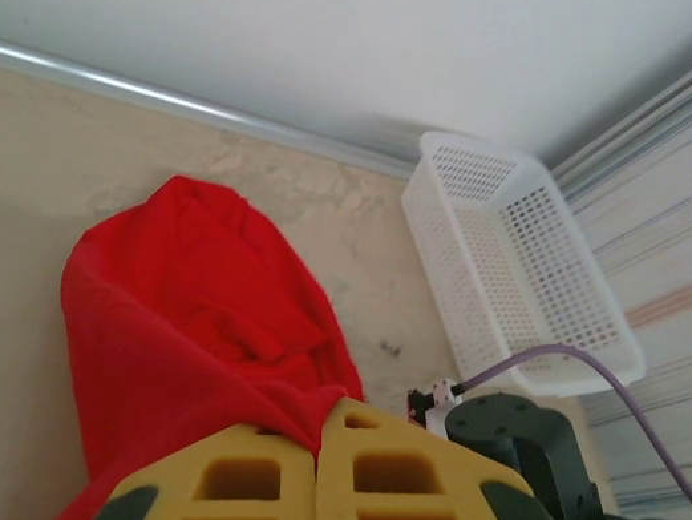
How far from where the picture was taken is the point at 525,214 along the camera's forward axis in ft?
2.679

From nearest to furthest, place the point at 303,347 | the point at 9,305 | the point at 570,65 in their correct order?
the point at 9,305, the point at 303,347, the point at 570,65

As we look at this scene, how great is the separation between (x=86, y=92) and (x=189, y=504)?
1.939 ft

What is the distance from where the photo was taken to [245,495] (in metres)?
0.074

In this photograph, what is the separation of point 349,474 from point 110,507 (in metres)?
0.029

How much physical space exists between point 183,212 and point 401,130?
435mm

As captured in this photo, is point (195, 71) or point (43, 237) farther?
point (195, 71)

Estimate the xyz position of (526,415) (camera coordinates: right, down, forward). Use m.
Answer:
(0.108, 0.093, 0.322)

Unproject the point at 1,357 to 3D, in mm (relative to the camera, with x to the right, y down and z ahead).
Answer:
(-267, 76, 385)

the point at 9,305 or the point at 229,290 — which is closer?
the point at 9,305

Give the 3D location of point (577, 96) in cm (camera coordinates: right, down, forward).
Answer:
(36.1, -25.6, 81.9)

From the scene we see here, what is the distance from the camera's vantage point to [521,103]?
2.664 feet

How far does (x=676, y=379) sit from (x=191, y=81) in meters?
0.761

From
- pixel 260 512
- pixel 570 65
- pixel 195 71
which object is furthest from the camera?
pixel 570 65

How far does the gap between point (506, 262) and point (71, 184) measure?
610 mm

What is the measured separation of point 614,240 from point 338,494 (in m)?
0.858

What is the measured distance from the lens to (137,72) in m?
0.650

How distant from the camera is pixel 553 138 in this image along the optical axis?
2.972 feet

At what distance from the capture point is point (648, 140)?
2.574ft

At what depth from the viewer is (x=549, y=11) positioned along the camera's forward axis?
2.195 feet

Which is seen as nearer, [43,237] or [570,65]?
[43,237]

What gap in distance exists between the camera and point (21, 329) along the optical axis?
402 mm

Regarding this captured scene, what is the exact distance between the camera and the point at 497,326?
56.1 centimetres
